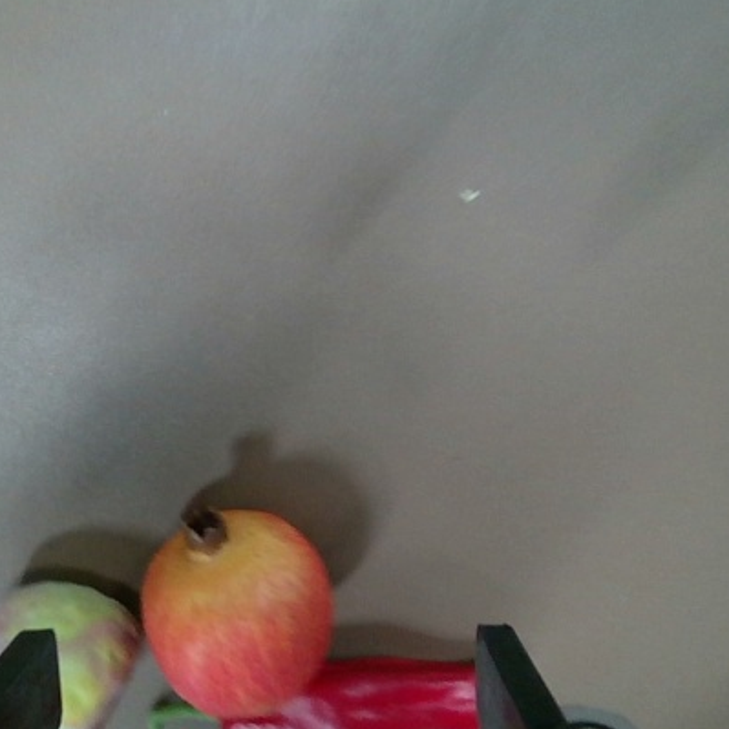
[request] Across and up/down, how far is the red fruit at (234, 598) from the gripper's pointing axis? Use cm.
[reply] The gripper should go 1.8 cm left and 3.2 cm down.
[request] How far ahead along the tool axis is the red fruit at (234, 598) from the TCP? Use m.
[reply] That'd be 0.096 m.
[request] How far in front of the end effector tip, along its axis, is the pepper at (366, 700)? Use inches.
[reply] 5.3 in forward.
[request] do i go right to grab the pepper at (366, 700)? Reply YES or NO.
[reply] YES
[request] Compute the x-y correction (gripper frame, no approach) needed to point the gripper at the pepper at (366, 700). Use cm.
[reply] To line the gripper up with the pepper at (366, 700) in its own frame, it should move 3.5 cm right and 9.6 cm down.
